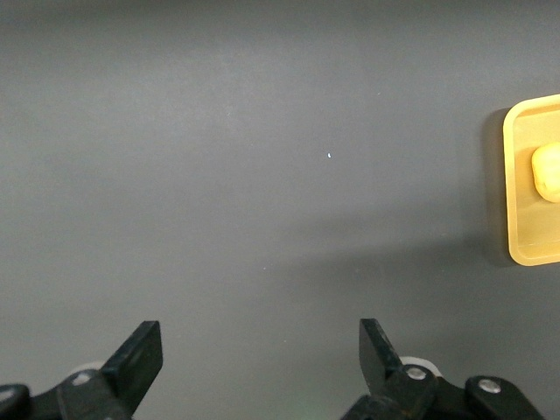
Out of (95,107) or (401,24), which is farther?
(95,107)

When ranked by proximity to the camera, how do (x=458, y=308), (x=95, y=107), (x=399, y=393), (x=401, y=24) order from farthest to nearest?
(x=458, y=308), (x=95, y=107), (x=401, y=24), (x=399, y=393)

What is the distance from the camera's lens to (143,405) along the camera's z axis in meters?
0.65

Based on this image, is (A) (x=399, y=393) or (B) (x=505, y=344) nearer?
(A) (x=399, y=393)

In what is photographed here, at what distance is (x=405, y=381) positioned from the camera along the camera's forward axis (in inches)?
4.05

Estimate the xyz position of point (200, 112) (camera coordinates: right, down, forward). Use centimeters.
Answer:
(-13.2, -16.3, 54.3)

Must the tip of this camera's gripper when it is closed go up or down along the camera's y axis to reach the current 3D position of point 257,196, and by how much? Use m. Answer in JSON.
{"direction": "up", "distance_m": 0.091}

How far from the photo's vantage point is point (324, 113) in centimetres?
53.9

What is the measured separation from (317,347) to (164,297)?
29.1 centimetres

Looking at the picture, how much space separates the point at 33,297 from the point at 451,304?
74.9 centimetres

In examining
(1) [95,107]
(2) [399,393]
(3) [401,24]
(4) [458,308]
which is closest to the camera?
(2) [399,393]

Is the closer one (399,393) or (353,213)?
(399,393)

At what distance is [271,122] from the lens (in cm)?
54.4

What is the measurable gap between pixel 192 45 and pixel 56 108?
247 mm

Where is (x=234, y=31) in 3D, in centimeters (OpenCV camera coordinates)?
(-7.5, -28.1, 52.0)

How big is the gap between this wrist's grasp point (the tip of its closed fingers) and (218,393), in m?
0.56

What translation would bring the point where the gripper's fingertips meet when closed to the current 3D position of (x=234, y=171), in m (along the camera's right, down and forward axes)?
(-0.070, -0.131, 0.395)

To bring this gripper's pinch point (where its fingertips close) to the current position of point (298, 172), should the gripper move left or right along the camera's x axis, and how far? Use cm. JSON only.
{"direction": "right", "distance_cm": 3.7}

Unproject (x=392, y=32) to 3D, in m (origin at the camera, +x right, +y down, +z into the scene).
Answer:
(0.168, -0.277, 0.515)

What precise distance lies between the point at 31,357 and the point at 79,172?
370 mm

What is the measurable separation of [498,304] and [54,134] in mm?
810

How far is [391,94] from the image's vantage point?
1.742 feet

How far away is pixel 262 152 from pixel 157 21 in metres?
0.26

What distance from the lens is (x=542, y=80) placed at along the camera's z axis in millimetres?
521

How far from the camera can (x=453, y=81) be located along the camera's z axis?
52.5 centimetres

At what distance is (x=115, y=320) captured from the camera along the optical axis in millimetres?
615

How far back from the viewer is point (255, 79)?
532 millimetres
